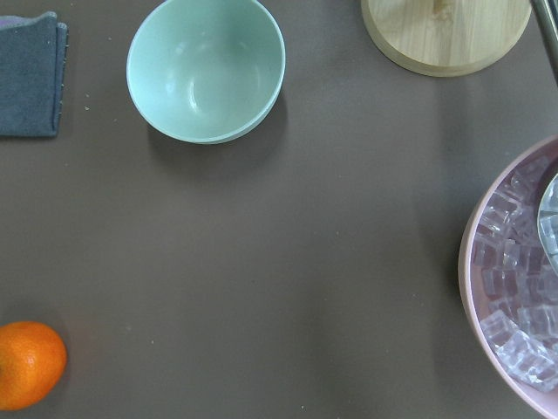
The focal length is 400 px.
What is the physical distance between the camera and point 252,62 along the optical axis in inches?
14.87

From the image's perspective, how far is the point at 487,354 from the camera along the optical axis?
0.808 ft

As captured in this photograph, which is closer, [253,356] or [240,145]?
[253,356]

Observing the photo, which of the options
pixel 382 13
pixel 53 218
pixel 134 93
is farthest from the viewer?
pixel 53 218

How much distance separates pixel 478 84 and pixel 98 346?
0.42 metres

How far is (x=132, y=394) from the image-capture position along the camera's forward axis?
0.37 m

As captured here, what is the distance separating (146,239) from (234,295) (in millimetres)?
100

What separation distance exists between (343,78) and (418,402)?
294 mm

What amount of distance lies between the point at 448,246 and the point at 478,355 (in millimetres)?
93

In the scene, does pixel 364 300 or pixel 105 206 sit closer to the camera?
pixel 364 300

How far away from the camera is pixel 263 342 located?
0.36 meters

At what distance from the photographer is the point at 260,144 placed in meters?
0.38

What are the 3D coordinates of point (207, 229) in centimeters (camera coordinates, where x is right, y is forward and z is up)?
(-6.7, 37.6, -2.0)

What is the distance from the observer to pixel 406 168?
362 mm

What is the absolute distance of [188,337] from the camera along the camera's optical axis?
367mm

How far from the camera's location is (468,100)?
1.190ft

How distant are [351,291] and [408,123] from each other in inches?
6.31

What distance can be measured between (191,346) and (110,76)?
0.28m

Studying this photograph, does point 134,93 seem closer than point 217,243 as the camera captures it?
Yes

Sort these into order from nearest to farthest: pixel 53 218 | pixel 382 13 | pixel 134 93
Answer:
pixel 134 93 → pixel 382 13 → pixel 53 218

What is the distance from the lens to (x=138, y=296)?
377 mm

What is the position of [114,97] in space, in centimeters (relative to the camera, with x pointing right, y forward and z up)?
(-16.5, 40.3, 11.1)

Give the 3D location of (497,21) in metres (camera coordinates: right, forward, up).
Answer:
(0.194, 0.358, 0.167)
